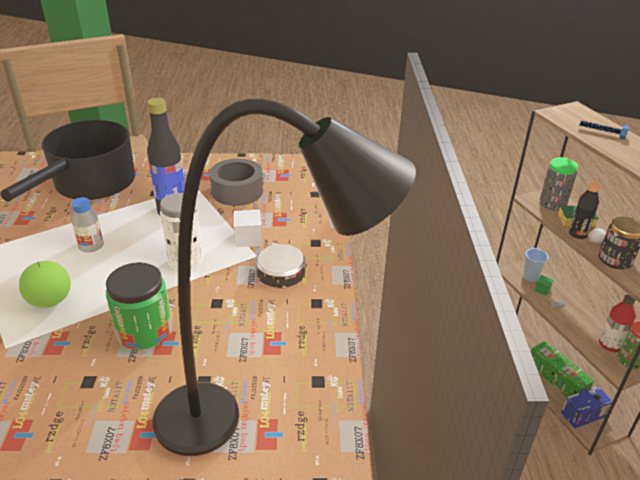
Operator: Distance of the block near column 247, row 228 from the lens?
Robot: The block near column 247, row 228 sits about 1.13 m away.
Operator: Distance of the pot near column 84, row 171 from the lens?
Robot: The pot near column 84, row 171 sits about 1.23 m away.
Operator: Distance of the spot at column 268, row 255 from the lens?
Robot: The spot at column 268, row 255 sits about 1.08 m away.
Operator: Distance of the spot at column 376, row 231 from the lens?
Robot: The spot at column 376, row 231 sits about 2.77 m away.
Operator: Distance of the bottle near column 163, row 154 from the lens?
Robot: The bottle near column 163, row 154 sits about 1.14 m away.
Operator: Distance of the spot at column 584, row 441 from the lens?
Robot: The spot at column 584, row 441 sits about 1.91 m away.
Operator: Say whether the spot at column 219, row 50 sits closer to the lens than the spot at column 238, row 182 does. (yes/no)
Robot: No
